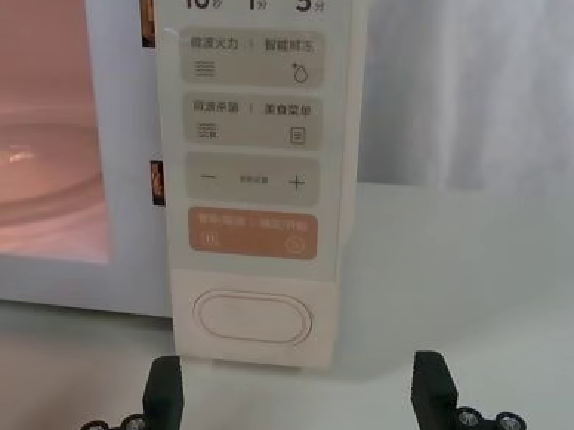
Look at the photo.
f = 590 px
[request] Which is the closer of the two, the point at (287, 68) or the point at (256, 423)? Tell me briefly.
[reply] The nearer one is the point at (287, 68).
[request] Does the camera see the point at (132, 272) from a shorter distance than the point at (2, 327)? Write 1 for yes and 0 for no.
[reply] 1
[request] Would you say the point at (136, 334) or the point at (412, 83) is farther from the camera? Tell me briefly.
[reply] The point at (412, 83) is further.
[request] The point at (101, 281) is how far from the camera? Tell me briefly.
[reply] Close to 31.0 centimetres.
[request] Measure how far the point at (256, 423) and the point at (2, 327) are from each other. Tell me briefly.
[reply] Estimated: 16.3 centimetres.
